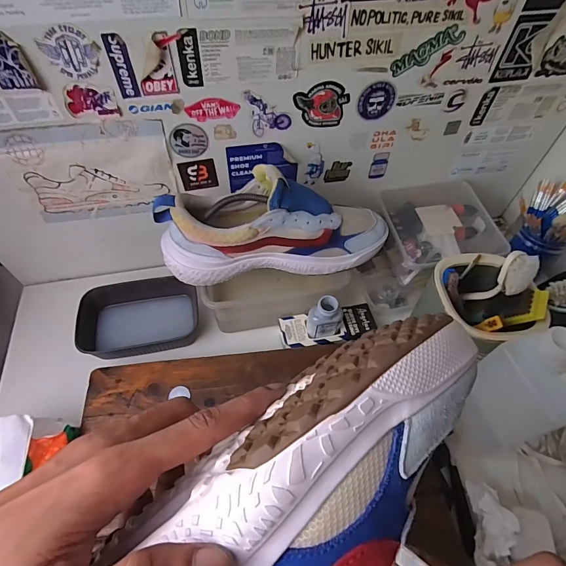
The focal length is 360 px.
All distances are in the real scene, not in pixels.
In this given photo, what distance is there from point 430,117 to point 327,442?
50.5 cm

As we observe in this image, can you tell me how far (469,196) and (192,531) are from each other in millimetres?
613

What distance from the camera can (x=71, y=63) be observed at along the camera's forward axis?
0.367 m

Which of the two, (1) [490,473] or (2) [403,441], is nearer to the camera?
(2) [403,441]

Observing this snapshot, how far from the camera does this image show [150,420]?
0.206 m

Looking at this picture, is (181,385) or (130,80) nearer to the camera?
(130,80)

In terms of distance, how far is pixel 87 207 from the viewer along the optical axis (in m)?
0.514

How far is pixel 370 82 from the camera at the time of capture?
44.8 cm

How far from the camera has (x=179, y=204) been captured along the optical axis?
0.415 meters

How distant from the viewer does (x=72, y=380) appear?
0.582 metres

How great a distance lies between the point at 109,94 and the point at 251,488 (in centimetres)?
42.5

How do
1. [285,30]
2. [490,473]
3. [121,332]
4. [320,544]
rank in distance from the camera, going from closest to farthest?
[320,544]
[285,30]
[490,473]
[121,332]

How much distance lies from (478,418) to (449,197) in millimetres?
347

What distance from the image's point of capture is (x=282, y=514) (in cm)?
13.7

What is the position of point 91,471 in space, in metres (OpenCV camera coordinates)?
(-0.083, 0.082, 0.157)

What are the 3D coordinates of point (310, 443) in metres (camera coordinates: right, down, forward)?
(0.010, 0.061, 0.137)

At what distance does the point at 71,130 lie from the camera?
422 mm

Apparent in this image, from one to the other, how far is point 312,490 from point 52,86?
1.475ft

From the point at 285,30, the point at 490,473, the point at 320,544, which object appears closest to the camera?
the point at 320,544

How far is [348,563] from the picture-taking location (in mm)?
141

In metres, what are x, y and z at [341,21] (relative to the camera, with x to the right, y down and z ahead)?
(0.062, -0.277, 0.386)

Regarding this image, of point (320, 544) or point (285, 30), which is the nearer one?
point (320, 544)

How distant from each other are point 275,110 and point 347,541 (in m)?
0.442
